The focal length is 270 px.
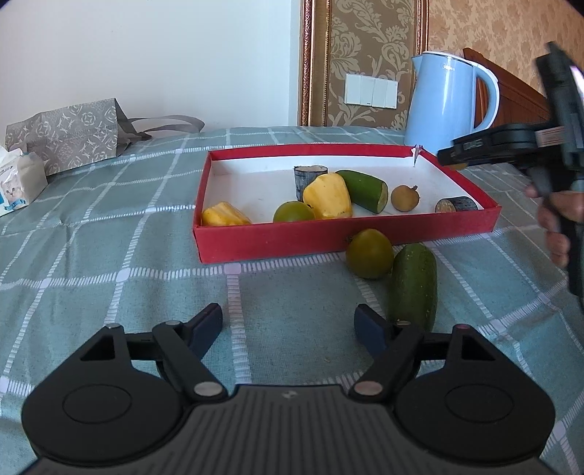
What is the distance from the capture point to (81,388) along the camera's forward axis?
0.157ft

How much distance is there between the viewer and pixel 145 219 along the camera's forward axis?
0.258 meters

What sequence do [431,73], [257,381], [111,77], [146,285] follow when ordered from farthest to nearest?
[111,77]
[431,73]
[146,285]
[257,381]

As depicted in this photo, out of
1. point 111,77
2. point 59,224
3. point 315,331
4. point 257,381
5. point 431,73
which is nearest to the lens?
point 257,381

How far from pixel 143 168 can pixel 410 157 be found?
1.407ft

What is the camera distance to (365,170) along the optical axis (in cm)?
37.0

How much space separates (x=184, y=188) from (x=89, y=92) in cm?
64.6

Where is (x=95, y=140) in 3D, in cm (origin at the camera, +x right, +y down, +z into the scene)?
(-37.2, -19.8, 40.1)

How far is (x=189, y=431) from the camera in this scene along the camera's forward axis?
0.044 m

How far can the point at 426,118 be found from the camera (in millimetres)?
478

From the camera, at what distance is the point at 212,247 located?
0.648 ft

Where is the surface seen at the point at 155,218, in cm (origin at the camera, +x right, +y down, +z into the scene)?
(-13.9, -2.6, 26.0)

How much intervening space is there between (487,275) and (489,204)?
10.8 cm

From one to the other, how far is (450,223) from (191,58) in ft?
2.491

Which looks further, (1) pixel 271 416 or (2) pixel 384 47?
(2) pixel 384 47

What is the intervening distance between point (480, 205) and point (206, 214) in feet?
1.011

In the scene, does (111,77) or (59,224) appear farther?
(111,77)

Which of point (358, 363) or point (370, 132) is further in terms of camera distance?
point (370, 132)

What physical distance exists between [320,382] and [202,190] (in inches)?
7.94

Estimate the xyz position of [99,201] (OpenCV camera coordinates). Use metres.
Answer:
(-0.250, -0.056, 0.296)

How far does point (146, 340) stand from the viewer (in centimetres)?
8.5

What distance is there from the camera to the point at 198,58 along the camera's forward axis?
60.9cm

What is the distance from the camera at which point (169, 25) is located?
52.6 centimetres
